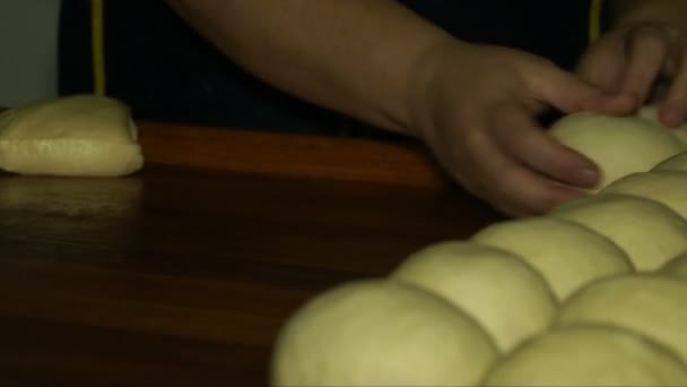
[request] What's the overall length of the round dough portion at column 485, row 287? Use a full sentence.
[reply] At its longest, the round dough portion at column 485, row 287 measures roughly 9.0 centimeters.
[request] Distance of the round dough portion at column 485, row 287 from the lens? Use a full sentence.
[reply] The range from the camera to the round dough portion at column 485, row 287 is 103.0 centimeters.
